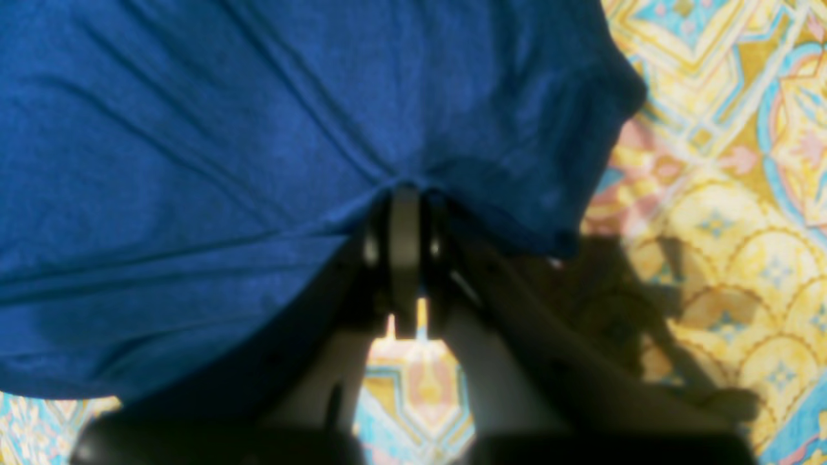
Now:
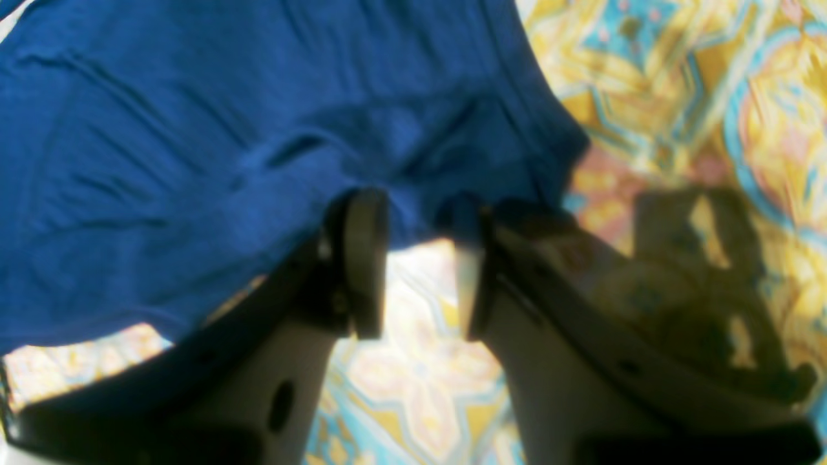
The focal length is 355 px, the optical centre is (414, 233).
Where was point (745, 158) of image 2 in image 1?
[772, 151]
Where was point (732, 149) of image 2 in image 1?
[762, 141]
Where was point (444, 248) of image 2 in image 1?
hidden
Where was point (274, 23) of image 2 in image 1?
out of view
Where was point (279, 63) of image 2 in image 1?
out of view
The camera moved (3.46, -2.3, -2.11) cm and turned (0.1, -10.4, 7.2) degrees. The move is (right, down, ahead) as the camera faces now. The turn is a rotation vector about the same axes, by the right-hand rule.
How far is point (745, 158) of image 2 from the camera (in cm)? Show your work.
Match in image 1: (772, 151)
Lens distortion: small
With the camera's turn undone = (772, 151) rotated by (-0.1, 10.4, -7.2) degrees = (915, 72)
Disparity in x = 915 − 745 = 170 px
Pixels from centre = 915 − 414 = 501 px
Depth = (focal length × move right − pixels from centre × move ahead) ÷ disparity = (355 × 3.46 − 501 × (-2.11)) ÷ 170 = (1228.3 − (-1057.11)) ÷ 170 = 2285.41 ÷ 170 = 13.4 cm
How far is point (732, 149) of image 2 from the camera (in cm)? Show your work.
Match in image 1: (762, 141)
Lens distortion: small
With the camera's turn undone = (762, 141) rotated by (-0.1, 10.4, -7.2) degrees = (898, 63)
Disparity in x = 898 − 732 = 166 px
Pixels from centre = 898 − 414 = 484 px
Depth = (focal length × move right − pixels from centre × move ahead) ÷ disparity = (355 × 3.46 − 484 × (-2.11)) ÷ 166 = (1228.3 − (-1021.24)) ÷ 166 = 2249.54 ÷ 166 = 13.6 cm
